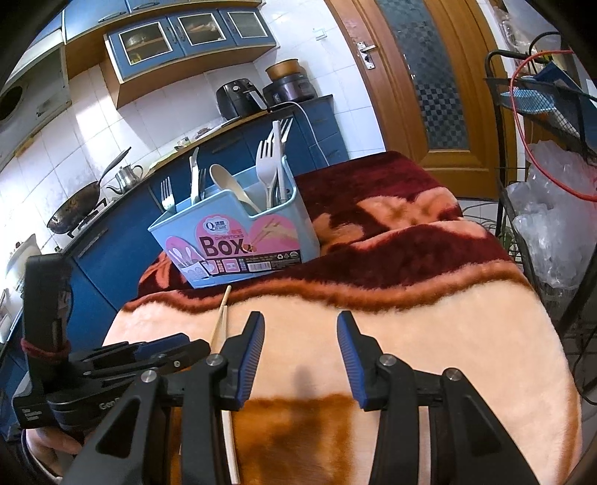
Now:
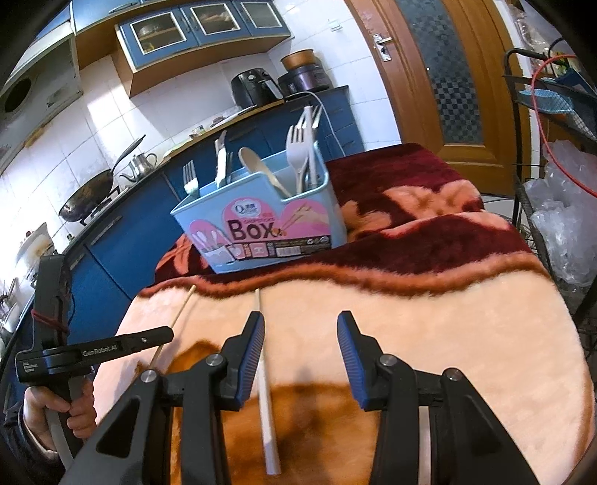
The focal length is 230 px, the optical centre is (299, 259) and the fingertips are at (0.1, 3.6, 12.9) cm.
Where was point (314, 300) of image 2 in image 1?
[283, 315]
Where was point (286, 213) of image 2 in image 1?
[254, 229]
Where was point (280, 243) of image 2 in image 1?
[250, 258]
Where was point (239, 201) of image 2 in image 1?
[209, 218]
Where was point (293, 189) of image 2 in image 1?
[263, 205]
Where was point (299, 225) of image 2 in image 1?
[268, 241]
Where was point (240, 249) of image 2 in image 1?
[213, 264]
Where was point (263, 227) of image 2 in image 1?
[234, 243]
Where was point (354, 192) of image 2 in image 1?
[332, 204]
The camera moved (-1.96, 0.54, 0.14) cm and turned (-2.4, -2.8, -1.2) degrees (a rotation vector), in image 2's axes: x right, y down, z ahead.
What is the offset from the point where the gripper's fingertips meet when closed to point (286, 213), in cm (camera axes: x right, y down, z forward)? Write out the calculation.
Match in image 1: (254, 229)
Lens distortion: small
Corrected for the turn = (254, 229) rotated by (2.4, 2.8, 1.2) degrees = (266, 219)
Shift in x = 266 - 286 = -20 px
Pixels from centre = 266 - 299 = -33 px
Depth = (focal length * move right - pixels from centre * move ahead) / shift = (230 * (-1.96) - (-33) * 0.14) / (-20) = (-450.8 - (-4.62)) / (-20) = -446.18 / (-20) = 22.3 cm
Right of the camera = (x - centre x) * depth / focal length = (286 - 299) * 22.3 / 230 = -1.3 cm
Down from the camera = (y - centre y) * depth / focal length = (213 - 259) * 22.3 / 230 = -4.5 cm
Offset = (right, down, depth) - fingertips = (-1.3, -4.5, 22.3) - (0.1, 3.6, 12.9) = (-1.4, -8.1, 9.4) cm
If I closed now, would that point be between the fingertips? no
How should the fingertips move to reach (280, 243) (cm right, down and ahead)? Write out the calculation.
Match in image 1: (250, 258)
Lens distortion: small
Corrected for the turn = (250, 258) rotated by (2.4, 2.8, 1.2) degrees = (262, 248)
Shift in x = 262 - 280 = -18 px
Pixels from centre = 262 - 299 = -37 px
Depth = (focal length * move right - pixels from centre * move ahead) / shift = (230 * (-1.96) - (-37) * 0.14) / (-18) = (-450.8 - (-5.18)) / (-18) = -445.62 / (-18) = 24.8 cm
Right of the camera = (x - centre x) * depth / focal length = (280 - 299) * 24.8 / 230 = -2.0 cm
Down from the camera = (y - centre y) * depth / focal length = (243 - 259) * 24.8 / 230 = -1.7 cm
Offset = (right, down, depth) - fingertips = (-2.0, -1.7, 24.8) - (0.1, 3.6, 12.9) = (-2.1, -5.3, 11.9) cm
If I closed now, would that point be between the fingertips? no
